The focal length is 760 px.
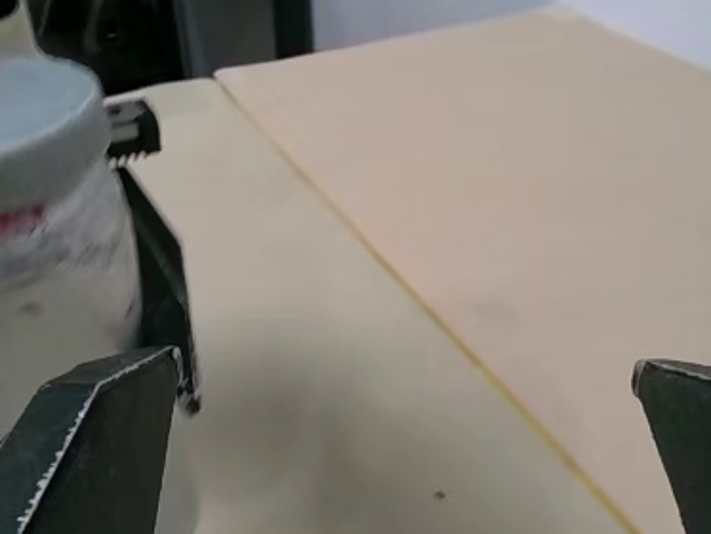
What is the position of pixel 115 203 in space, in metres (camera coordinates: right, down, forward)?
(-0.039, -0.010, 0.123)

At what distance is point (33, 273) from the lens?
11.2 centimetres

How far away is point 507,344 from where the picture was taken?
0.392 meters

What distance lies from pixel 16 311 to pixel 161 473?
4.0cm

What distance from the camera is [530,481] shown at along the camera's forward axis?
1.035 ft

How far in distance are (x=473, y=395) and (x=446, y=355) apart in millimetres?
32

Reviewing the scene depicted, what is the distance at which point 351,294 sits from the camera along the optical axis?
43.2cm

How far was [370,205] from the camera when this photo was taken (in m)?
0.510

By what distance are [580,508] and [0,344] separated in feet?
0.833

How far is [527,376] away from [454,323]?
0.174 ft

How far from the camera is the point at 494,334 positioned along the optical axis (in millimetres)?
398

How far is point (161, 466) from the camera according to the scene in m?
0.092

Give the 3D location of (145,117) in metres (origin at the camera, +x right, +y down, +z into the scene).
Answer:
(-0.050, -0.035, 0.180)

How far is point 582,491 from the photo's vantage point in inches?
12.25

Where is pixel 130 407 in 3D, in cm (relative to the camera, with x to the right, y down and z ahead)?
(-2.5, 1.6, 8.2)

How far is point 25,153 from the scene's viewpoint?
10.5 cm

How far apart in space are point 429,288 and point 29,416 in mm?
369
